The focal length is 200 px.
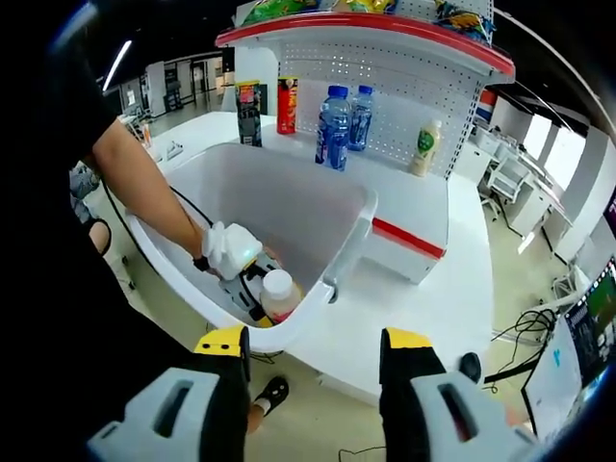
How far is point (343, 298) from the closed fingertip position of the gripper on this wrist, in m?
0.324

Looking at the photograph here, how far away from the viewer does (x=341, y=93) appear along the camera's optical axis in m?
0.325

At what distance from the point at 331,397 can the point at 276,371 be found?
1.088ft

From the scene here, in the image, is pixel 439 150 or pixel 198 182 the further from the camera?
pixel 439 150

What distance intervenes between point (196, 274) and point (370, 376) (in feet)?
1.479

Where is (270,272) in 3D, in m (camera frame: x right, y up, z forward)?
(-0.062, -0.056, 0.266)

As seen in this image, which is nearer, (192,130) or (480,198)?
(192,130)

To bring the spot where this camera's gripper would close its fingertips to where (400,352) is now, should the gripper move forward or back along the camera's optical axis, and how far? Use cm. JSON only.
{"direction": "back", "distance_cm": 5.5}

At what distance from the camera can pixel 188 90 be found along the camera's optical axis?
14.492 feet

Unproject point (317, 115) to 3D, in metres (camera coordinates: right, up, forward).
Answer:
(0.001, 0.425, 0.659)

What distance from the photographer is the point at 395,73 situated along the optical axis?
0.434m

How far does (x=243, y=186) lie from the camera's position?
47.5 centimetres

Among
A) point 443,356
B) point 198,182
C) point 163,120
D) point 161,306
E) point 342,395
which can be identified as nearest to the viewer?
point 443,356

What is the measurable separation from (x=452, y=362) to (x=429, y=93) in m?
0.710

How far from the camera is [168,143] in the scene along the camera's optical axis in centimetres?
95.1

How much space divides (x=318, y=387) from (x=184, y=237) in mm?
1025

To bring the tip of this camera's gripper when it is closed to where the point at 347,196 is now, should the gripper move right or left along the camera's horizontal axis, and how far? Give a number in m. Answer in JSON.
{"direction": "right", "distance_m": 0.044}

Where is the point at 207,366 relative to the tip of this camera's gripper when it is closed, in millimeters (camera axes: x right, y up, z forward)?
(-54, 3, -71)

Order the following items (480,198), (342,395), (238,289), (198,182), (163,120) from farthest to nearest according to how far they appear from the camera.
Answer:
(163,120)
(480,198)
(342,395)
(198,182)
(238,289)

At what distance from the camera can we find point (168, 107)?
14.164ft

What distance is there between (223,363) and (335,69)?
0.745 m

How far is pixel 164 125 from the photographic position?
12.003ft

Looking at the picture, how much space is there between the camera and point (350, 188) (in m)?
0.346

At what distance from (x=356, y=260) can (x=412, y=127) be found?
518mm

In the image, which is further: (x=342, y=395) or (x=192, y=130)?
(x=192, y=130)

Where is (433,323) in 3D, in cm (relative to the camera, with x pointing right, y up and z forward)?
(27.7, -21.9, 38.8)

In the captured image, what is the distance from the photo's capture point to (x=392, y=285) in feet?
1.511
